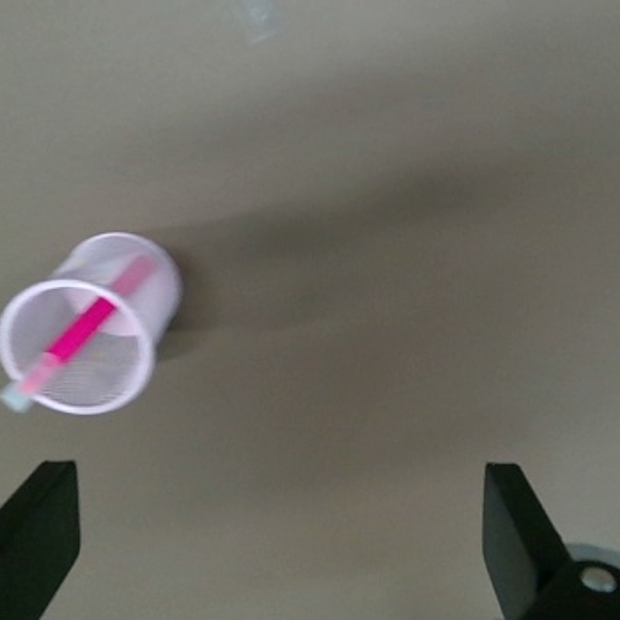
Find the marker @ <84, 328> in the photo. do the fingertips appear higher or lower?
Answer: Lower.
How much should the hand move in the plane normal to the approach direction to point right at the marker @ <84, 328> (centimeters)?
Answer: Left 14.4 centimeters / down 3.1 centimeters.
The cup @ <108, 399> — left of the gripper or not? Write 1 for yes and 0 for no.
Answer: 1
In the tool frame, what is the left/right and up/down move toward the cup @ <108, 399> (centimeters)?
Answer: Left 12.5 centimeters / down 7.2 centimeters.
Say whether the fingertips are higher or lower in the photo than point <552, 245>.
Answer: Lower.
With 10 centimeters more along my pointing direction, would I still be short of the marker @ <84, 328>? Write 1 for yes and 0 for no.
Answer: 1
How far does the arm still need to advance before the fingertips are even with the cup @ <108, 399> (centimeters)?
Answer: Around 25.3 centimeters.
